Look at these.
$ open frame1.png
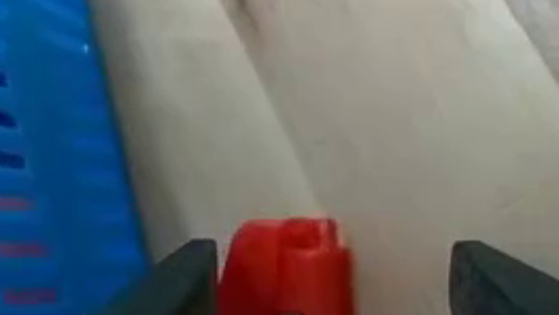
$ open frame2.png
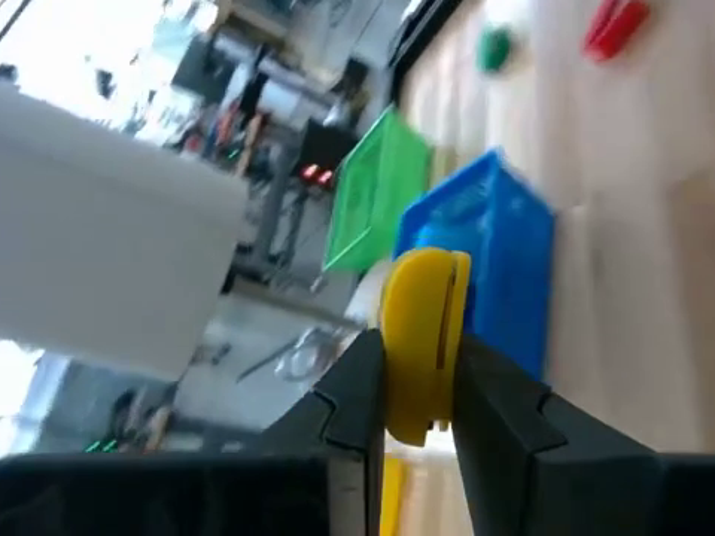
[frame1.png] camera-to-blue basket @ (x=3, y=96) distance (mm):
109
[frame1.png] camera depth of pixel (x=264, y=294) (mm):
113
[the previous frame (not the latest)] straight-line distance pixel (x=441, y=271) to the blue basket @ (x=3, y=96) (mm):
75
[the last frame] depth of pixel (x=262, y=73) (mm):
3435
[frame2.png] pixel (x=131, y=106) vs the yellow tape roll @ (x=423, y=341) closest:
yellow tape roll @ (x=423, y=341)
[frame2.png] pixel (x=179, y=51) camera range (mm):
3367
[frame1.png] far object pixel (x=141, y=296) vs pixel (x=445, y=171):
pixel (x=445, y=171)
